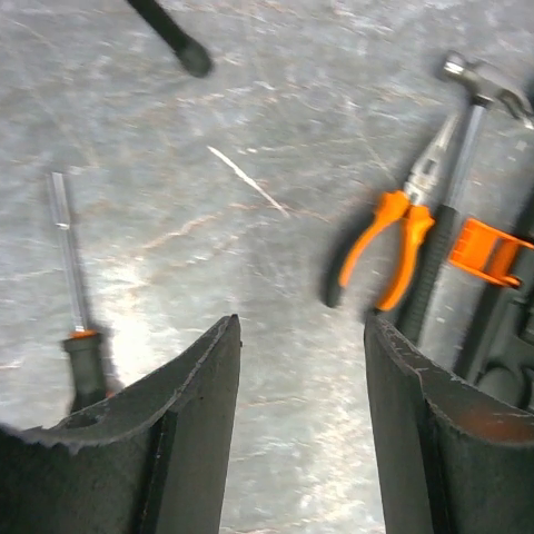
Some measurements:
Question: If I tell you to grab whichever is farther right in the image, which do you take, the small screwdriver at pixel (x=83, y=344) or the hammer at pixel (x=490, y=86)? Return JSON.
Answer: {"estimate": "the hammer"}

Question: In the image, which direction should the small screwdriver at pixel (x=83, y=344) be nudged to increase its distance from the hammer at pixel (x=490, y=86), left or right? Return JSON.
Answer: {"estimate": "left"}

